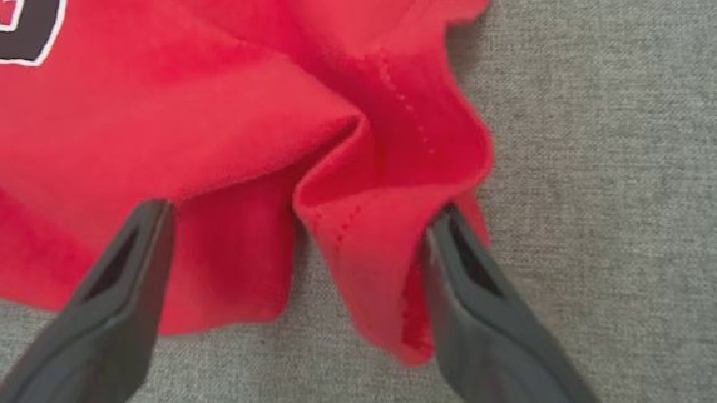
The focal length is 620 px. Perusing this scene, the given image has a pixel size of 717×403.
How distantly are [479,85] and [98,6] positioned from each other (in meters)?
0.107

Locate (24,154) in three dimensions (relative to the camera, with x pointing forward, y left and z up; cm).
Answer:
(14.3, 8.1, 1.1)

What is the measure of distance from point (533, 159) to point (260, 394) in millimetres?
84

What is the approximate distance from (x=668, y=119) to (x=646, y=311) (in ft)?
0.145

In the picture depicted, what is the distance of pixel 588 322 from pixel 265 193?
0.076 m

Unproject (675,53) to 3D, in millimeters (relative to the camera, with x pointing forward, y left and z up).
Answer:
(148, -75, 36)

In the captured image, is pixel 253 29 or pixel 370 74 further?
pixel 253 29

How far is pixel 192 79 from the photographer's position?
0.154 metres

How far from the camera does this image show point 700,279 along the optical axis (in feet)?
0.448

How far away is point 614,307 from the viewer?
0.138 meters

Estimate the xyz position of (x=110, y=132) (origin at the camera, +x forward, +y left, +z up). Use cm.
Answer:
(14.3, 5.9, 1.7)

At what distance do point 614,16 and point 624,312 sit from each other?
0.233 ft

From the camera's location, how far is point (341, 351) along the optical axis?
0.472 feet

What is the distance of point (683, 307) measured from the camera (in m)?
0.136

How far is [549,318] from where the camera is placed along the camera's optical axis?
0.460 feet

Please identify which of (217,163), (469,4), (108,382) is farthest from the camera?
(469,4)

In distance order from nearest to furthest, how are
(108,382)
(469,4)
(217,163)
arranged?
(108,382) → (217,163) → (469,4)

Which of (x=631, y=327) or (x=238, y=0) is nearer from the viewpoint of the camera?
(x=631, y=327)

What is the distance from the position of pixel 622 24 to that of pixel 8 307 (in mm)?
176

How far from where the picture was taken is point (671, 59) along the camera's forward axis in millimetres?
148

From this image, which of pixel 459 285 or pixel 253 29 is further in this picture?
pixel 253 29

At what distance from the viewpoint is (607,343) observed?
0.449 ft

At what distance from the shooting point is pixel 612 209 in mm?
143
